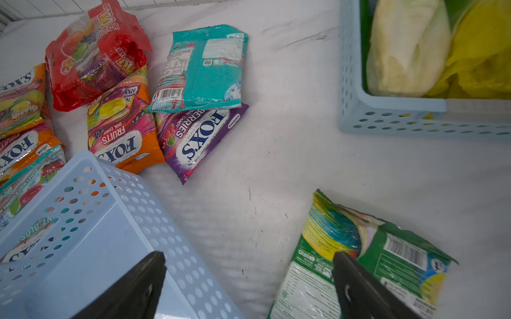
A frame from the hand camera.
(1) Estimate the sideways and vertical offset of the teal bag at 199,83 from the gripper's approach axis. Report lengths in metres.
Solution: Left: 0.069 metres / up: 0.065 metres.
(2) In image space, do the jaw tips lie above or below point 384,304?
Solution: Above.
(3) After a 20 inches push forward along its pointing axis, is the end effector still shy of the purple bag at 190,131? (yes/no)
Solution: No.
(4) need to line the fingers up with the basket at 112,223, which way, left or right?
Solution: Left.
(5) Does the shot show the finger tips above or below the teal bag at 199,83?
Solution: Below.
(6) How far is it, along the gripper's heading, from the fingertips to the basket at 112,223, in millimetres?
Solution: 127 millimetres.
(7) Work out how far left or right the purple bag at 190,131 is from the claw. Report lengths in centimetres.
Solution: Left: 8.1 centimetres.
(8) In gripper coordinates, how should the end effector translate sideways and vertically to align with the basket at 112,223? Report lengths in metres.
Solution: Left: 0.196 metres / down: 0.103 metres.
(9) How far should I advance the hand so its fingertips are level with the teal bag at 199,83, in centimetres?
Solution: 20.1 centimetres.
